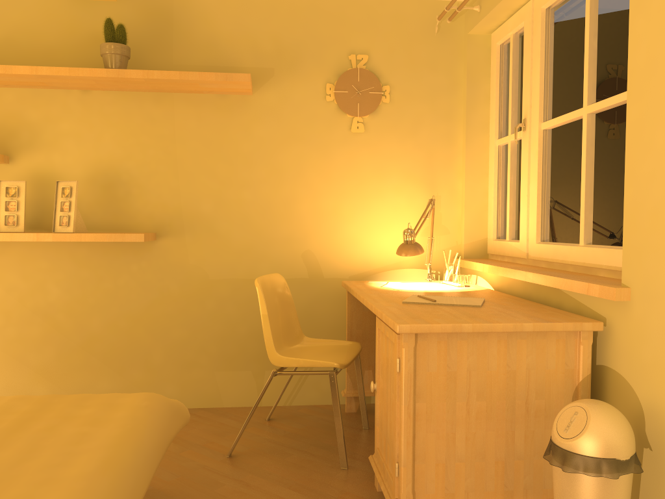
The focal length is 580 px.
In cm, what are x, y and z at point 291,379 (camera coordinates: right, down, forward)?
(-21, 67, 299)

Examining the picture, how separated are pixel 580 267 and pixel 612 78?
727mm

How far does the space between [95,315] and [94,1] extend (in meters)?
1.68

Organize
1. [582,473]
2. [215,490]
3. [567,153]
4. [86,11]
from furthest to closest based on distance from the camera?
[86,11]
[567,153]
[215,490]
[582,473]

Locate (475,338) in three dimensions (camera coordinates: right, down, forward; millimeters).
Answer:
(459, 284, 1848)

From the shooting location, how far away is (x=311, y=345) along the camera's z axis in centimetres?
289

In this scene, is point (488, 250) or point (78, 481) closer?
point (78, 481)

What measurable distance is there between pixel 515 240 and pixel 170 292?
1.86 meters

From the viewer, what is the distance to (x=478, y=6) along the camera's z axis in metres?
3.03

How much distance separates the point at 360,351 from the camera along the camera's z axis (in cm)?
277

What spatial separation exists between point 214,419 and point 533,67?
2362 mm

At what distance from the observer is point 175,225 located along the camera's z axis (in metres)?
3.15

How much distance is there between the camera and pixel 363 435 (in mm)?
2817

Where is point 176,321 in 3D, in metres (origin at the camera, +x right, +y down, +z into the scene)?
(-0.86, 0.40, 3.18)

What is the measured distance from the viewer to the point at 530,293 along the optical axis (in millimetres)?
2440

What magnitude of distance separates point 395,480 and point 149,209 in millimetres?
1998

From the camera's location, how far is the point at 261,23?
10.4 ft

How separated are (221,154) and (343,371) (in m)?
1.40

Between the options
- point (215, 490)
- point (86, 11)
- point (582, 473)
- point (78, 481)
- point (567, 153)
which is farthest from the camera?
point (86, 11)

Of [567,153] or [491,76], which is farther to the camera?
[491,76]

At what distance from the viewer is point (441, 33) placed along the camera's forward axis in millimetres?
3268

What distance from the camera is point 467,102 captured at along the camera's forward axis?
3.25m

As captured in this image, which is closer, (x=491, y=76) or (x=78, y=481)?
(x=78, y=481)
